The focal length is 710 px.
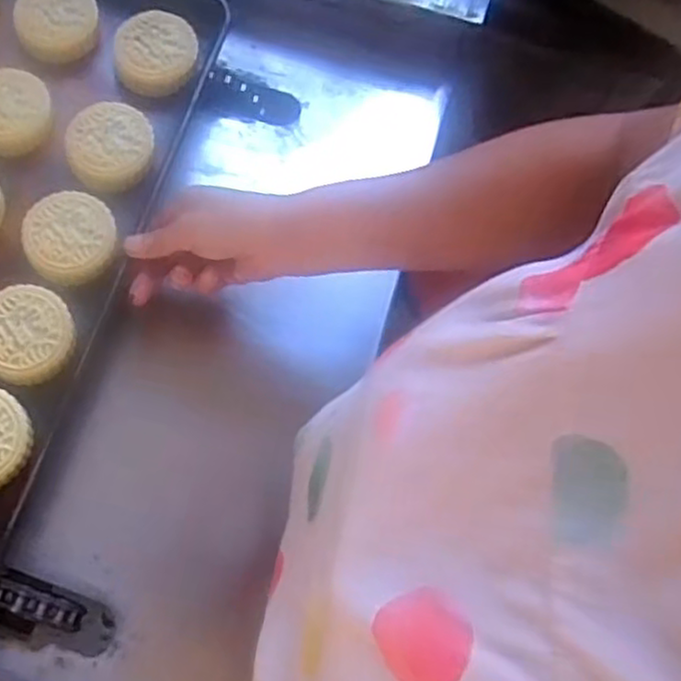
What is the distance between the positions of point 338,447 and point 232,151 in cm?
35.1

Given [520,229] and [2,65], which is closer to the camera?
[520,229]

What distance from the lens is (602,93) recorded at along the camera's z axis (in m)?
1.02

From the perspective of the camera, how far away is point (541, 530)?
24.9cm

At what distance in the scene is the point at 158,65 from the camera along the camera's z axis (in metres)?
0.57

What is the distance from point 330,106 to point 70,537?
1.400ft

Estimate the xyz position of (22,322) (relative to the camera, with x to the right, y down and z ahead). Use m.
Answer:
(-0.230, -0.013, 0.474)

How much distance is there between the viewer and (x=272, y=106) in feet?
2.07

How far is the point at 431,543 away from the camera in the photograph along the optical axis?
0.880 ft

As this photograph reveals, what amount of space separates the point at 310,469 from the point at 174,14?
43.9cm

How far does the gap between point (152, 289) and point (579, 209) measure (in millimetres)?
273

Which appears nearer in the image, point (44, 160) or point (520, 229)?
point (520, 229)

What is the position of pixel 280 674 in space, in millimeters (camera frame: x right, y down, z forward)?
(-30, 155, 328)

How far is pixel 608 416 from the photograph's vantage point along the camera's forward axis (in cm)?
24.5

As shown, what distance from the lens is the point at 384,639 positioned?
0.857 ft

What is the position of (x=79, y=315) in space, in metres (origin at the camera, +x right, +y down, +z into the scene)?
(-0.200, -0.019, 0.509)

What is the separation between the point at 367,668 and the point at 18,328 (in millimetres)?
343

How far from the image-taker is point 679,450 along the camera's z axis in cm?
23.0

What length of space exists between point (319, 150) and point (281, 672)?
442 mm

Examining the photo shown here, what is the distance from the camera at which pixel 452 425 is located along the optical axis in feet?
0.92
